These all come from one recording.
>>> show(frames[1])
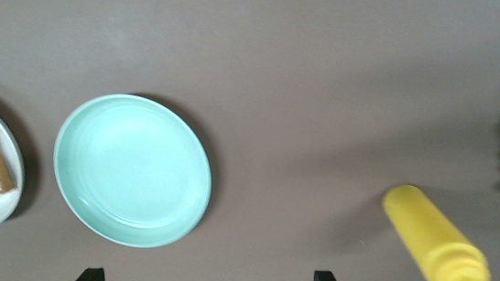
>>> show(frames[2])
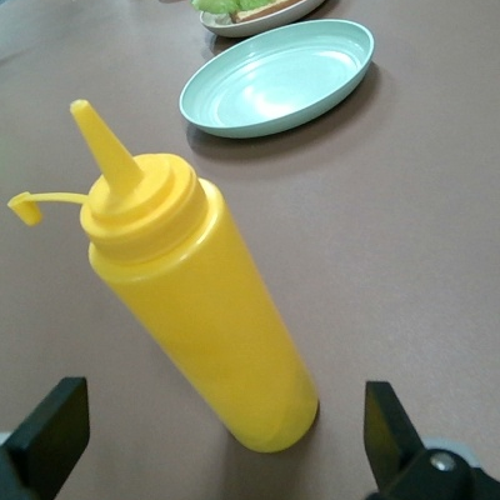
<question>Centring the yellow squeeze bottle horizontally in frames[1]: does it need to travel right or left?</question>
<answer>Left.</answer>
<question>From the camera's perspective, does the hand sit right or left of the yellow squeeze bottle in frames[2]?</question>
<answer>Right.</answer>
